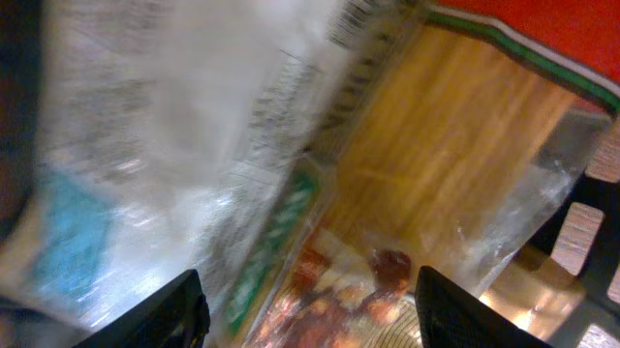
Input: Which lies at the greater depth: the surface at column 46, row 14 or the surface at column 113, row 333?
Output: surface at column 46, row 14
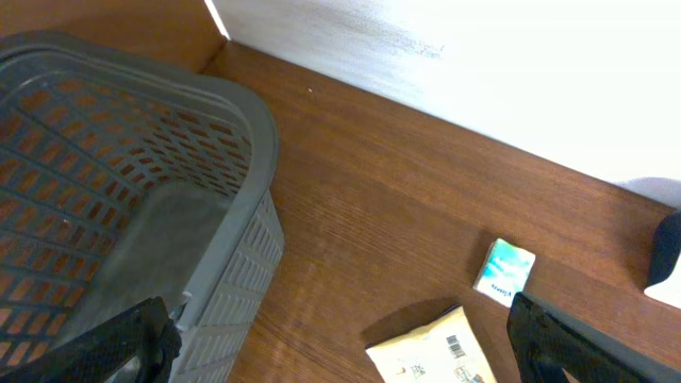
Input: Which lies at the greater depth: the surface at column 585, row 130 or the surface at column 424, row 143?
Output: surface at column 424, row 143
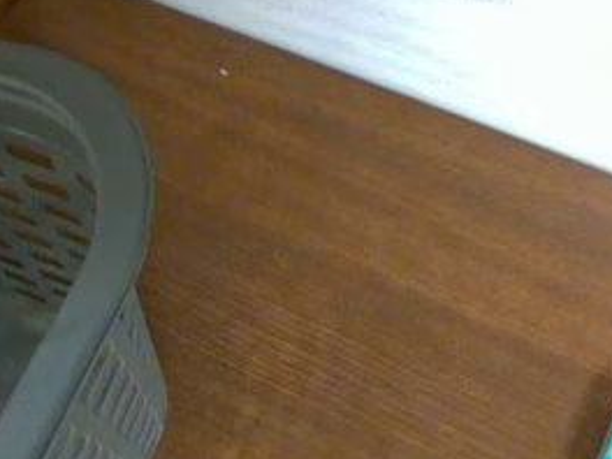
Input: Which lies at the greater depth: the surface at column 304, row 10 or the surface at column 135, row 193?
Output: surface at column 304, row 10
